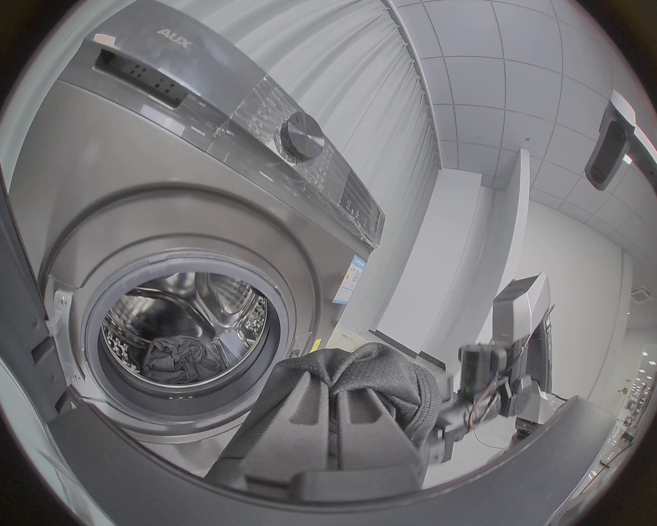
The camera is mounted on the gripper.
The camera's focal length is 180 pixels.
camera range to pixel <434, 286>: 2.181 m
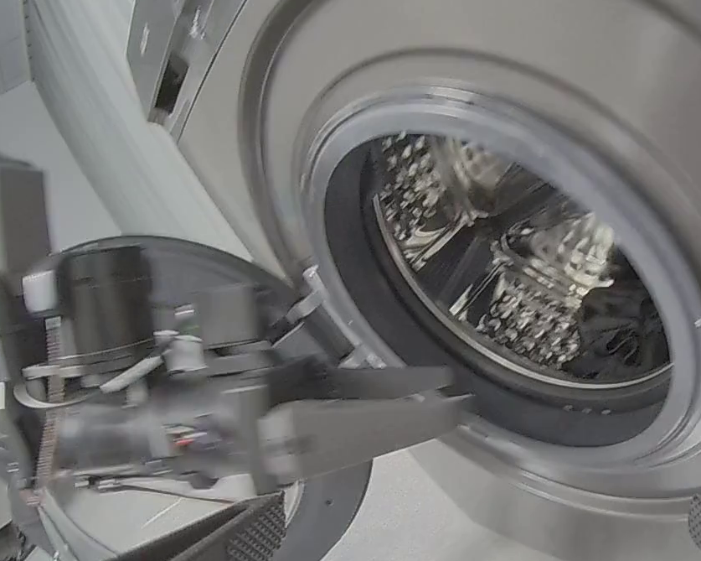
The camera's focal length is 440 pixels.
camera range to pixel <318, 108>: 0.276 m
